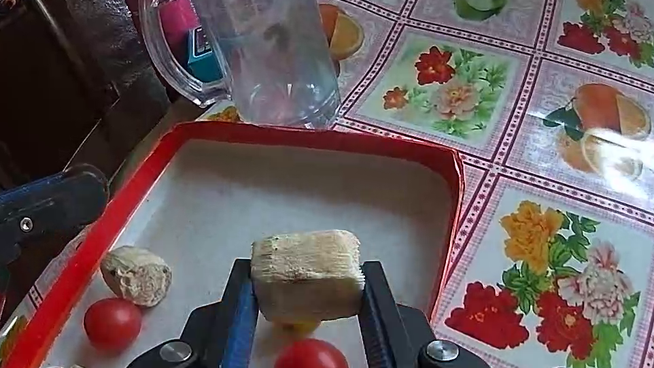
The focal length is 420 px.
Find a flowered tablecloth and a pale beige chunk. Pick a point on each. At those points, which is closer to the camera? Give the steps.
Flowered tablecloth: at (566, 105), depth ≈ 25.5 cm
Pale beige chunk: at (308, 275), depth ≈ 10.5 cm
Compare the depths: 10.5 < 25.5
Closer to the camera: pale beige chunk
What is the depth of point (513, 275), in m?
0.19
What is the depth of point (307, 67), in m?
0.28
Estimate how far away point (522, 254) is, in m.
0.20
